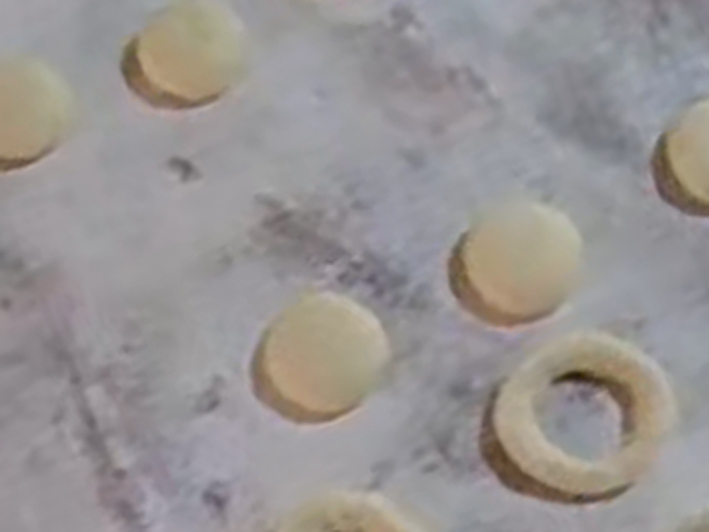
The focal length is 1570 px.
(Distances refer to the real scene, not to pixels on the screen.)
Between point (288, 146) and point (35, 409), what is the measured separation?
0.141m

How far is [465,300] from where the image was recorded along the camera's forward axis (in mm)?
573

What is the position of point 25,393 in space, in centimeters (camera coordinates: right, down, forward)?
(-11.6, 4.5, 55.1)

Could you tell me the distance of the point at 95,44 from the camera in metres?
0.616

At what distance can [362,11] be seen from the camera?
63.1 cm

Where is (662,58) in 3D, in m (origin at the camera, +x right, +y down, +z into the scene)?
(0.122, -0.082, 0.633)

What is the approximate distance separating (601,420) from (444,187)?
107 millimetres

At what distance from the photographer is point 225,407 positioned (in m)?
0.551

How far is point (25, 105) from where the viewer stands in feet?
1.973

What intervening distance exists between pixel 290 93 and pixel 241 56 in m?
0.026

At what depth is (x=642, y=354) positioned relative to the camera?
559 mm

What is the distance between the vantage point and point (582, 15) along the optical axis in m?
0.641

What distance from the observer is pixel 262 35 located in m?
0.625

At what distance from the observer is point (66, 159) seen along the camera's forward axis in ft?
1.943

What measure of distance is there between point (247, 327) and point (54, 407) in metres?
0.075

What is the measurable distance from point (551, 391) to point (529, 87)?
132 mm

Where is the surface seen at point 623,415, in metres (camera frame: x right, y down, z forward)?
(0.094, 0.053, 0.552)

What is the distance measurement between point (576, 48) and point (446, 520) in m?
0.207
